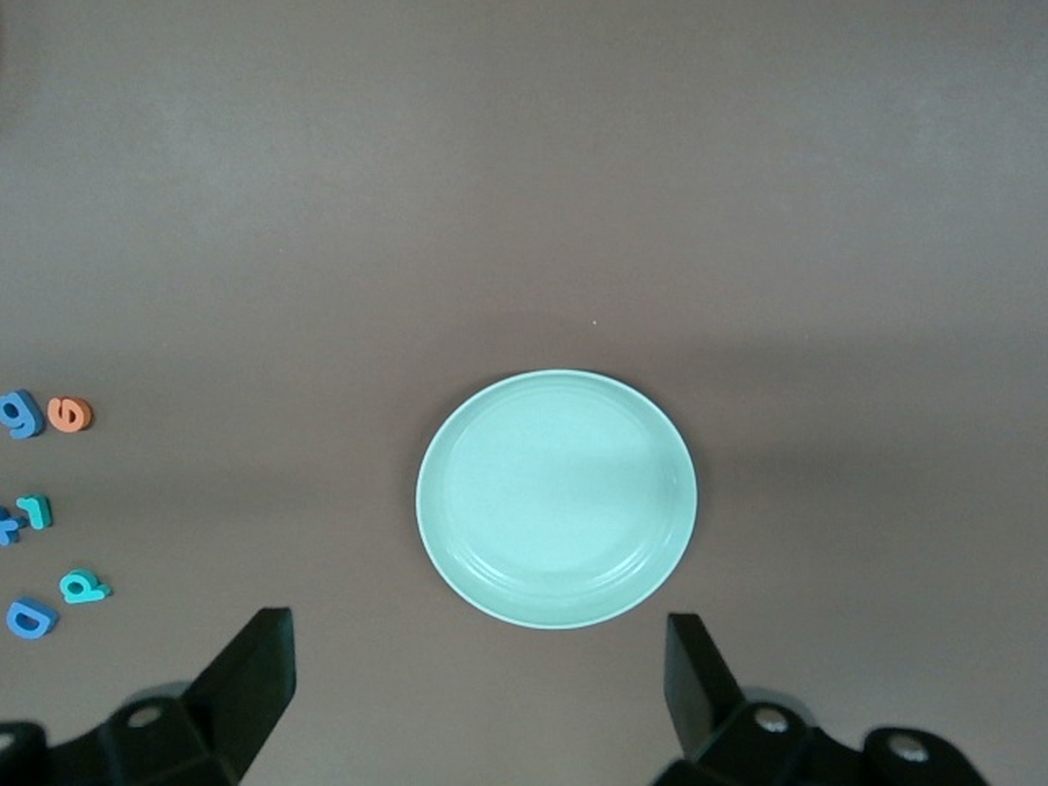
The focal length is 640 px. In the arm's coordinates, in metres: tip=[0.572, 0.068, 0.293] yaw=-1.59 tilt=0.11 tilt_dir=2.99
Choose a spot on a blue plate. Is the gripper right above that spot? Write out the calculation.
Blue plate: pixel (559, 495)
Where the gripper would land: (513, 391)
Offset right in the image ≈ 0.032 m
Offset up in the image ≈ -0.081 m
Image right, in the arm's axes = (cos(yaw), sin(yaw)) = (cos(-1.59), sin(-1.59)) = (-0.019, -1.000)
Image up, in the arm's axes = (-sin(yaw), cos(yaw)) = (1.000, -0.019)
Move = offset right × image right + offset up × image up = 0.032 × (-0.019, -1.000) + (-0.081) × (1.000, -0.019) = (-0.082, -0.030) m
Goal = tip + move = (0.572, 0.068) + (-0.082, -0.030) = (0.490, 0.038) m
Distance to move = √((-0.082)² + (-0.030)²) = 0.087 m
Lined up (within 0.02 m)? 0.087 ≥ 0.02, so no
